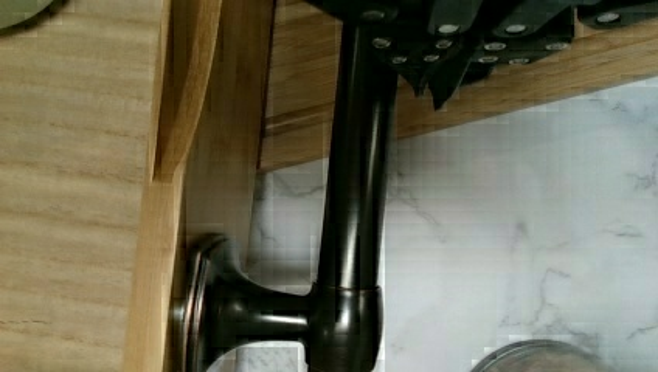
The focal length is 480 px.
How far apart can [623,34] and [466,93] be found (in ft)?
0.263

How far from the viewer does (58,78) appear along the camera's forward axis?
23.9 cm

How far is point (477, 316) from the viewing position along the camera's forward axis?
250 mm

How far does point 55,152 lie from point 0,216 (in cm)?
4.2

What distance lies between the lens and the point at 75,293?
0.773 ft

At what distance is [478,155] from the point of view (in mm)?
252

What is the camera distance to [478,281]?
251 millimetres

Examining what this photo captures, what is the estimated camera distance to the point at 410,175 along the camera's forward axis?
254 mm

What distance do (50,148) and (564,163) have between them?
261 millimetres

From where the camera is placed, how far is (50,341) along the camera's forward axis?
235 mm

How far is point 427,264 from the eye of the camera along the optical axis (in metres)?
0.252

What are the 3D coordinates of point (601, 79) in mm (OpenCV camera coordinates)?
(131, -50, 237)

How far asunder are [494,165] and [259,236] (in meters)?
0.130

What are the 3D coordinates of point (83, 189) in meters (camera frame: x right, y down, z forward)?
(-0.125, 0.004, 0.238)

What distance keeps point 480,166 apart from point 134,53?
0.184 metres

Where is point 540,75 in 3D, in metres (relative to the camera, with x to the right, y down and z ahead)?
(0.100, -0.052, 0.236)

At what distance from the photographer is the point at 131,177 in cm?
23.7

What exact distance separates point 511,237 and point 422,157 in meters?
0.062
